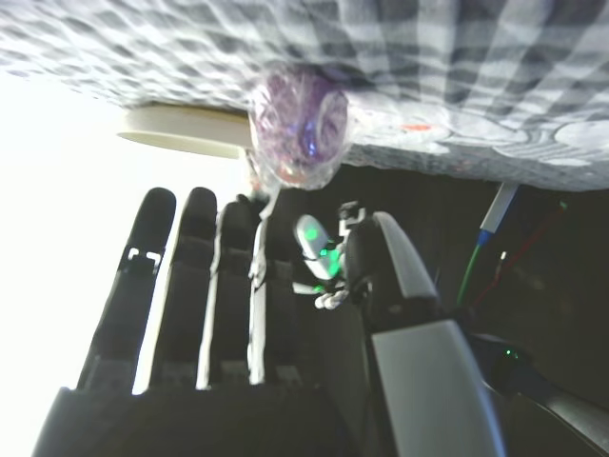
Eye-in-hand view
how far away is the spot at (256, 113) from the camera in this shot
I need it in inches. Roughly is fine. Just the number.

5

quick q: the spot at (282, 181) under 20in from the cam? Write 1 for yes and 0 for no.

1

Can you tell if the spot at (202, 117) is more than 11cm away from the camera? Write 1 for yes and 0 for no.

1

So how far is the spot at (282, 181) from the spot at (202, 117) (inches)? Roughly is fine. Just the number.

5

